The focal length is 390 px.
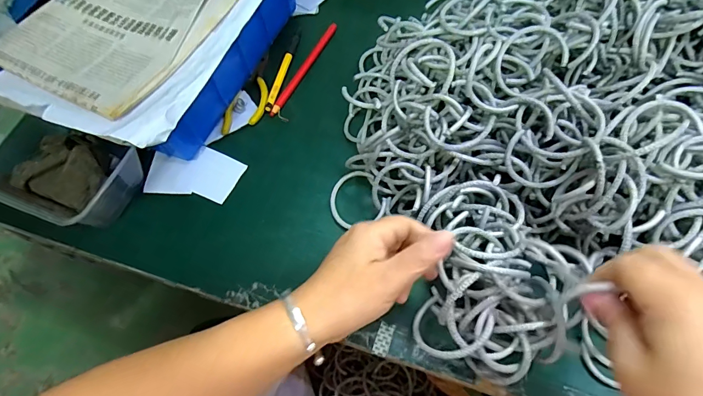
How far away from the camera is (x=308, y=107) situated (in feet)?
1.503

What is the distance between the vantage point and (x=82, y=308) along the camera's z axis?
3.540 ft

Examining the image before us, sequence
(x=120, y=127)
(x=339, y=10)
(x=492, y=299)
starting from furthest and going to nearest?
(x=339, y=10)
(x=120, y=127)
(x=492, y=299)

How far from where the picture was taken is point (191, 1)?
0.392m

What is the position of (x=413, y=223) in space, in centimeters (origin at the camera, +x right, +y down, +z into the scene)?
(4.7, 2.0, 29.5)

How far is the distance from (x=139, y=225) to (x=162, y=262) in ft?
0.164

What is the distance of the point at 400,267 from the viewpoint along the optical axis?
10.16 inches

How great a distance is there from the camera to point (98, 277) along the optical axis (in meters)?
1.071

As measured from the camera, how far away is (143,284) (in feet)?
3.565

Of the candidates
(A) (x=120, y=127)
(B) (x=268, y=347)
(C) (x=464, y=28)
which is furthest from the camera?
(C) (x=464, y=28)

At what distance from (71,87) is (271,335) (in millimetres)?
293

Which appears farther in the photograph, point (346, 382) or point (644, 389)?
point (346, 382)

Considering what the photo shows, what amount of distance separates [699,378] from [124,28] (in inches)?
19.87

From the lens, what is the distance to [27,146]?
40.8 cm

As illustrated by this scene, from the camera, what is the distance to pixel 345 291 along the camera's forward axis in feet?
0.820

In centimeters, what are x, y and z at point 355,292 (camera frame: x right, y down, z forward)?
(0.3, 6.0, 24.8)

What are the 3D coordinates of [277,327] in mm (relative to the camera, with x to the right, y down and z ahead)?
(-48, 84, 251)

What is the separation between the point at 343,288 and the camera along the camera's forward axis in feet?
0.825

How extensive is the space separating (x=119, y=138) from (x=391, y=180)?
24.4cm

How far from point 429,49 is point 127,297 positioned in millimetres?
1084

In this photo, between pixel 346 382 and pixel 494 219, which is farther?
pixel 346 382

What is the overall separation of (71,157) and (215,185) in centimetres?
13.1

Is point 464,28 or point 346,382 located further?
point 346,382
